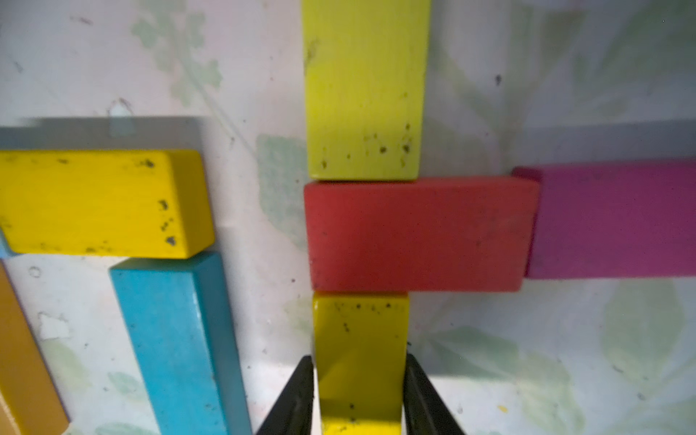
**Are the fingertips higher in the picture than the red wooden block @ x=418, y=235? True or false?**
false

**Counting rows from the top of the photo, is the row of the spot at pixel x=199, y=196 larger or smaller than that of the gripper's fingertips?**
smaller

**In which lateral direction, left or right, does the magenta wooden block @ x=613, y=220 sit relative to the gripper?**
right

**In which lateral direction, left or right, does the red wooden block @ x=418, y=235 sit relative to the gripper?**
right

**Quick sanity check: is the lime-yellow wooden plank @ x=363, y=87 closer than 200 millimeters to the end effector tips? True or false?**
true

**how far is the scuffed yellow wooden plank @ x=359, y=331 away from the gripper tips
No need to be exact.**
roughly 3 centimeters

